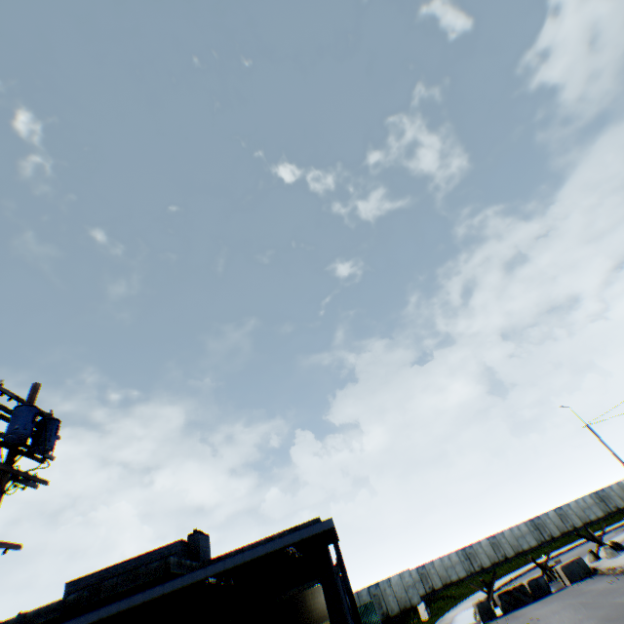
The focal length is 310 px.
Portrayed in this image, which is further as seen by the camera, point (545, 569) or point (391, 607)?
point (391, 607)

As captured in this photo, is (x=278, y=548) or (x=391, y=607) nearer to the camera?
(x=278, y=548)

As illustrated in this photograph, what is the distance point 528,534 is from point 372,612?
30.8 metres

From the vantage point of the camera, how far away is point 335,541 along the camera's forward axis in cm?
1644

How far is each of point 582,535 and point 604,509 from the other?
123 ft

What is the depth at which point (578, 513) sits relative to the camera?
4500 centimetres

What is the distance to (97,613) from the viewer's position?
46.3 ft

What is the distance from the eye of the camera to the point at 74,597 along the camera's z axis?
1566 centimetres

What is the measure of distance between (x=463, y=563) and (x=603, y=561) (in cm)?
3126

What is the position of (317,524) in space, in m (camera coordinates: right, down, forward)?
(0.27, 10.51, 15.46)

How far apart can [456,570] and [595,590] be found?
3619cm

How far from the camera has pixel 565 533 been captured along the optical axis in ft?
143

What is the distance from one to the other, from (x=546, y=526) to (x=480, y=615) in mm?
38397

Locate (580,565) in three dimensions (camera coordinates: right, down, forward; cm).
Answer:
(1581, 1489, 1836)

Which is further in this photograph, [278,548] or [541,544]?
[541,544]

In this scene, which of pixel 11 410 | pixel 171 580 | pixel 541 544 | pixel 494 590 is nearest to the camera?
pixel 11 410

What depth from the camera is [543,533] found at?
43.9 m

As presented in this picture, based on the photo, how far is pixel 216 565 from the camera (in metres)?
14.8

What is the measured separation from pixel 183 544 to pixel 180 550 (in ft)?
1.86

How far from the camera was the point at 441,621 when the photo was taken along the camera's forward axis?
21500 mm

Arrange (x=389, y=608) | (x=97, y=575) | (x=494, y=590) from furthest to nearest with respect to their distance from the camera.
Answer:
(x=389, y=608)
(x=494, y=590)
(x=97, y=575)

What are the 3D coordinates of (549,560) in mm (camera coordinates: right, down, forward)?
(23434, 24493, 30797)

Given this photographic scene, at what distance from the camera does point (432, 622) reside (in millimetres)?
22984
